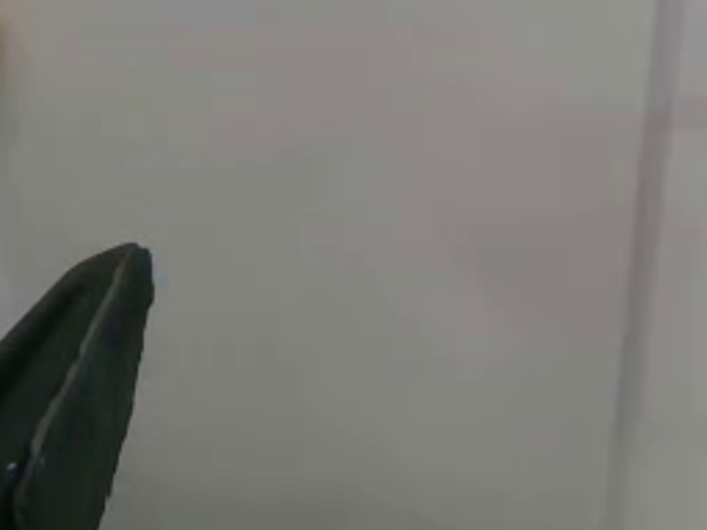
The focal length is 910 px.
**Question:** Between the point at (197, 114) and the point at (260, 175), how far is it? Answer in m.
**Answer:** 0.047 meters.

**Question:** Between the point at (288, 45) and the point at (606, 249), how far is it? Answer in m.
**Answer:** 0.198 meters.

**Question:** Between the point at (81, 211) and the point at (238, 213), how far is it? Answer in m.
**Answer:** 0.112 meters.

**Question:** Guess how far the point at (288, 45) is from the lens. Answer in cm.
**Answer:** 45.4 centimeters.

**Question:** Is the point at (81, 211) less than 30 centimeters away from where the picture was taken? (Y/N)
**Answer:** N.

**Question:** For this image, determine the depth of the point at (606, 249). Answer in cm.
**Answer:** 47.6 centimeters.

